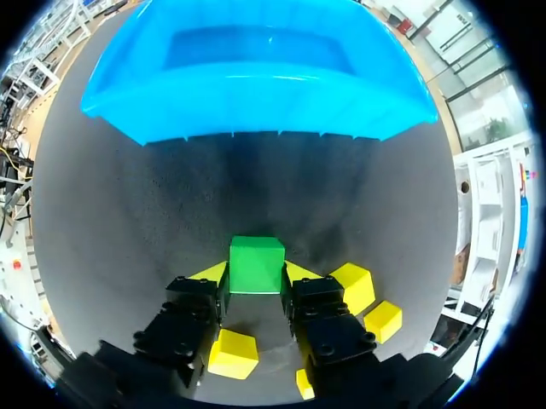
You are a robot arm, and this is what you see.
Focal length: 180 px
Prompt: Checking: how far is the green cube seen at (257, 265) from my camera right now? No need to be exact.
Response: 4 in

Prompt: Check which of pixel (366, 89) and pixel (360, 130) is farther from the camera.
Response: Pixel (360, 130)

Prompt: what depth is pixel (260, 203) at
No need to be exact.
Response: 5 in

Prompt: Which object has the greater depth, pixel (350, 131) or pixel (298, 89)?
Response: Pixel (350, 131)

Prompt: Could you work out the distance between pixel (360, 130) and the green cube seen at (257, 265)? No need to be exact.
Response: 5 in

